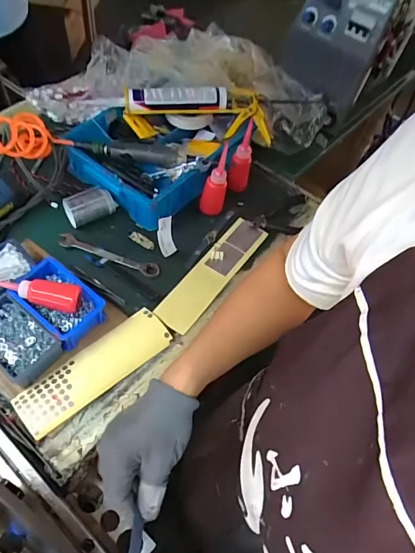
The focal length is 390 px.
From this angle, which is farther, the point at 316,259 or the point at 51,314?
the point at 51,314

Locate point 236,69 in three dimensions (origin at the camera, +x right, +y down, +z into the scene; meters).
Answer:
(0.072, -0.549, 1.108)

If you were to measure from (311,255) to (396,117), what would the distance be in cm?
168.9

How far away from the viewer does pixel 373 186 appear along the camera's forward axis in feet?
0.88

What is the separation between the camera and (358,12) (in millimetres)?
947

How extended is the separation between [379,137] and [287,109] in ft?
2.79

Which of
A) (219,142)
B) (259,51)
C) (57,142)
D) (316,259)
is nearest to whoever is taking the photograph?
(316,259)

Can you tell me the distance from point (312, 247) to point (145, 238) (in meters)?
0.53

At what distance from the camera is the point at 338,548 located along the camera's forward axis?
0.633 ft

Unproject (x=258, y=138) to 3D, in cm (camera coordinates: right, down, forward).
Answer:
(12.2, -33.6, 100.7)

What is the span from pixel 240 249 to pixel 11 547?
24.89 inches

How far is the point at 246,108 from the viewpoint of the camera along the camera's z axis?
93.9 centimetres

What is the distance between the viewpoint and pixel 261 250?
0.82 metres

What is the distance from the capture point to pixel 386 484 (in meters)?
0.18

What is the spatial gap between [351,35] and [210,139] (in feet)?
1.29

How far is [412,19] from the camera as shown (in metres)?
1.21

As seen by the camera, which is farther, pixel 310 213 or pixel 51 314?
pixel 310 213

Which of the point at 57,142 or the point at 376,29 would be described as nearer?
the point at 57,142

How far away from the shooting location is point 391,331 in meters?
0.21

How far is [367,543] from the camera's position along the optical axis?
0.18 m

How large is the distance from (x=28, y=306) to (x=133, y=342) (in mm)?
184

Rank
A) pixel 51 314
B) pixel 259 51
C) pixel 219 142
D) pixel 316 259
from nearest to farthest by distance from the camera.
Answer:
pixel 316 259
pixel 51 314
pixel 219 142
pixel 259 51

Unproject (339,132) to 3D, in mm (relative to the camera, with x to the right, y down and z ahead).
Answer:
(343, -373, 1095)
